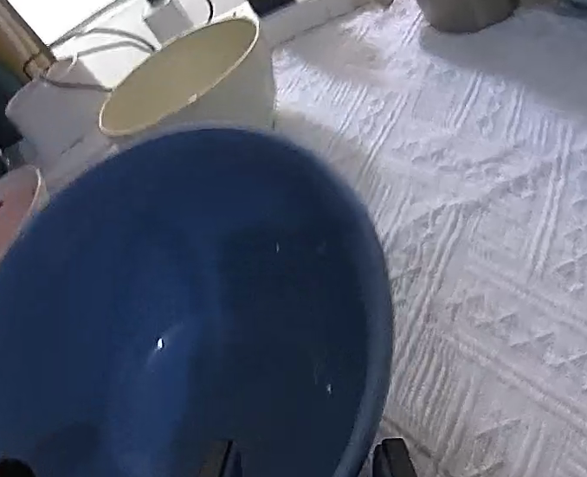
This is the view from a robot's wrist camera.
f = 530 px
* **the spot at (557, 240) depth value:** 20.3 centimeters
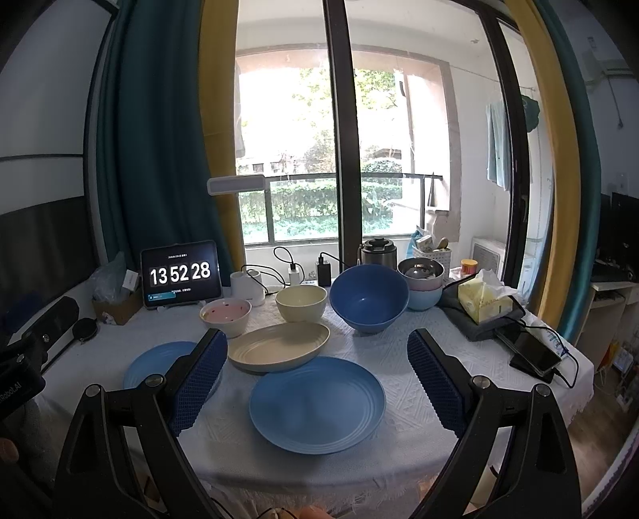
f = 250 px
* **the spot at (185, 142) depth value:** 55.8 centimeters
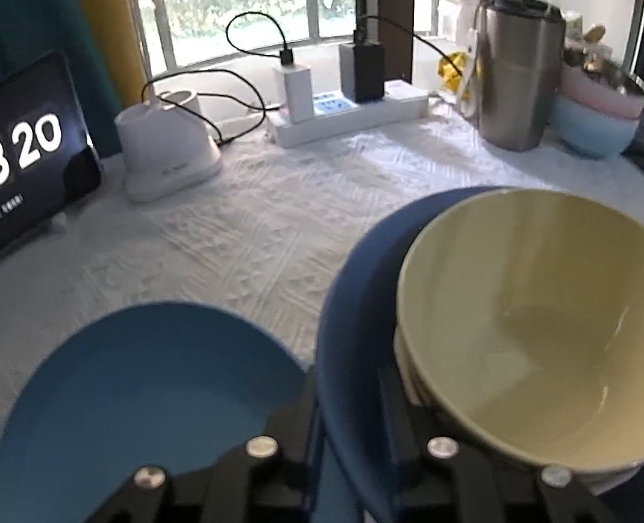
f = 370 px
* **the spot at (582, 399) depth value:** 12.0 centimeters
